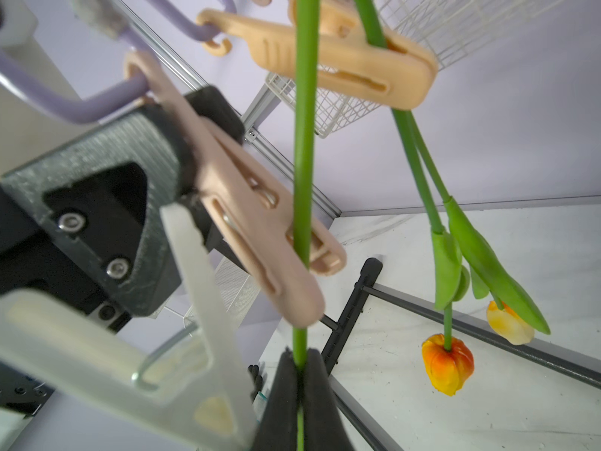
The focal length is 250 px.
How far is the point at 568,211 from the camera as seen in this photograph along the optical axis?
34.1 centimetres

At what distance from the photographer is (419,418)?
13.41 inches

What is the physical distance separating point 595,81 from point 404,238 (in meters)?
0.338

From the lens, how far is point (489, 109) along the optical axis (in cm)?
33.3

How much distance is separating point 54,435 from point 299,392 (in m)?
0.807

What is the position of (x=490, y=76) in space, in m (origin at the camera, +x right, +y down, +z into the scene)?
(0.228, -0.167, 0.302)

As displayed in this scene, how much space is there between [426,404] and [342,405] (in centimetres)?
13.4

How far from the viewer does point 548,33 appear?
0.805 feet

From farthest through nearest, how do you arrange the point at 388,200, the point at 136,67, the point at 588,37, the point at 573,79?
the point at 388,200, the point at 573,79, the point at 588,37, the point at 136,67

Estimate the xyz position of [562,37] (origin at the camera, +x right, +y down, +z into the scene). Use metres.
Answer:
(0.254, -0.170, 0.243)

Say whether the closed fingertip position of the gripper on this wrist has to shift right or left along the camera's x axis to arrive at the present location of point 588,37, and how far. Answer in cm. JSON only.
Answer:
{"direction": "right", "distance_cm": 26.8}

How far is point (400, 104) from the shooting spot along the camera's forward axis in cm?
7.3

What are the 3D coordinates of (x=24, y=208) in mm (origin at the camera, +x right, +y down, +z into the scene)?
(-89, -5, 81)

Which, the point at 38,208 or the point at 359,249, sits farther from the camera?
the point at 359,249

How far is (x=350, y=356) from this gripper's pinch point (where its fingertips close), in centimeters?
43.6

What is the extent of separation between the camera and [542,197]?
39.1cm

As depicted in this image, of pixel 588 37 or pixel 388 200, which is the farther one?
pixel 388 200

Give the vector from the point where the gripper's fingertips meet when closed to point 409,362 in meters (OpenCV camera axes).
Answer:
(0.167, 0.146, 0.296)

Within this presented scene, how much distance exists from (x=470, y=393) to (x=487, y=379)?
0.026 meters

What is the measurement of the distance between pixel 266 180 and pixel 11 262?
0.095m

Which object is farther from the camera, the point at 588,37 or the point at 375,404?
the point at 375,404

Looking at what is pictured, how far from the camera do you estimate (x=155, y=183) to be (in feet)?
0.204

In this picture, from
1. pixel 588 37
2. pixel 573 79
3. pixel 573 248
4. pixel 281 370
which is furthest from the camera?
pixel 573 248

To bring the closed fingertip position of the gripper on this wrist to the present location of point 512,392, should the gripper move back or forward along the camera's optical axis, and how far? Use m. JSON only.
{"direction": "forward", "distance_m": 0.191}

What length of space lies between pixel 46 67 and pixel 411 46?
0.147 meters

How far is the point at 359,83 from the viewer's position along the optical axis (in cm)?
7.2

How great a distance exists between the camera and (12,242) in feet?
0.270
